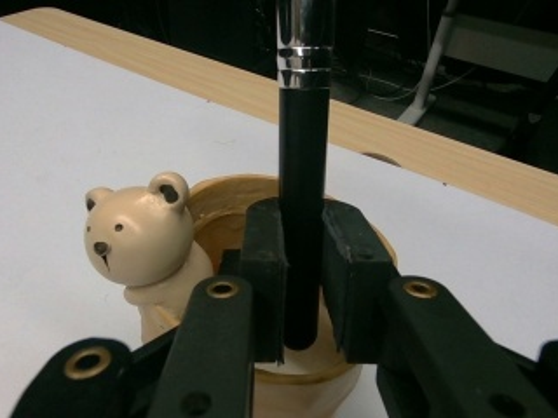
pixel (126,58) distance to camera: 42.1cm
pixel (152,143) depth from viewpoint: 27.6cm
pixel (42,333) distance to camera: 17.0cm
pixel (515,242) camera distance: 22.1cm
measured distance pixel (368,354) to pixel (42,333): 16.0cm
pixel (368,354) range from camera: 7.6cm
